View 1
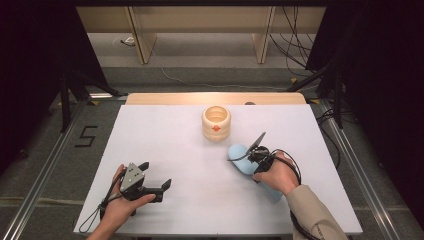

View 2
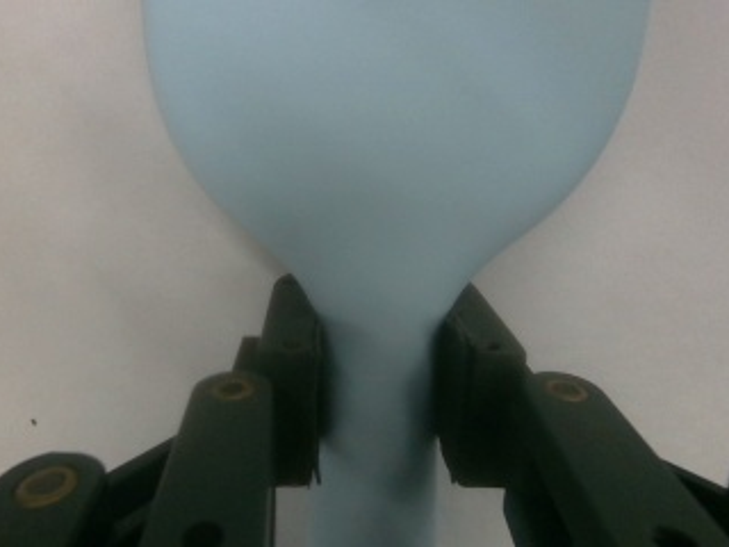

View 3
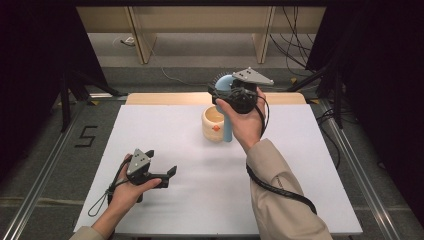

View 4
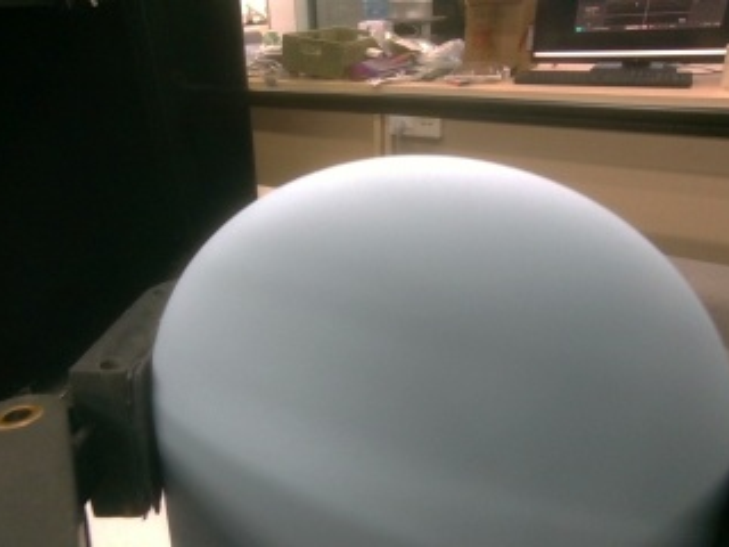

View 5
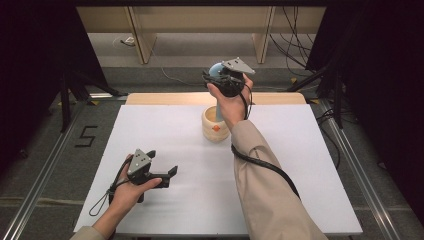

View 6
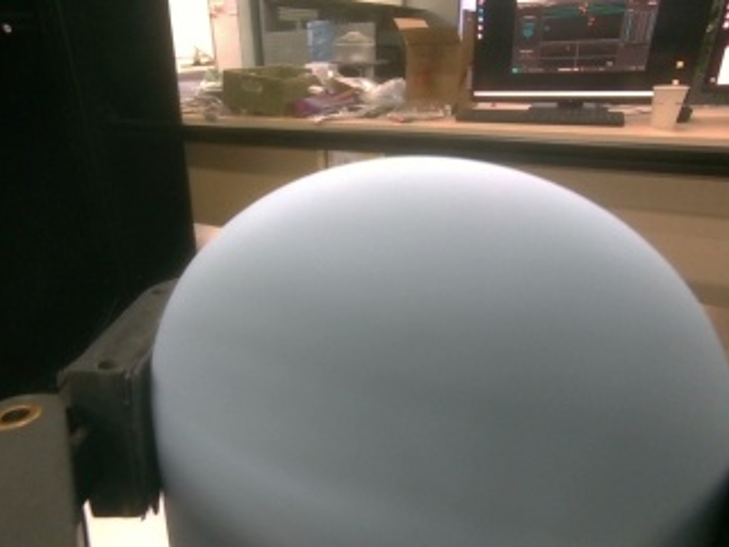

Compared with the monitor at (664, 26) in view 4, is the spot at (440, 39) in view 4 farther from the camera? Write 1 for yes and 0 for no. 1
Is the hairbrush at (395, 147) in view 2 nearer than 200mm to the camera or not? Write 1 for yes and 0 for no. 1
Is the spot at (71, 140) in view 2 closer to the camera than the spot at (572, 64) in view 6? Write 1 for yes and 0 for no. 1
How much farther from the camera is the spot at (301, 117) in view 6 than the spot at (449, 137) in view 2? 1508mm
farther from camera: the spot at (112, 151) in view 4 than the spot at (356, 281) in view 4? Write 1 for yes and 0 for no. 1
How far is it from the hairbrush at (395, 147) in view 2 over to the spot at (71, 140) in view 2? 73mm
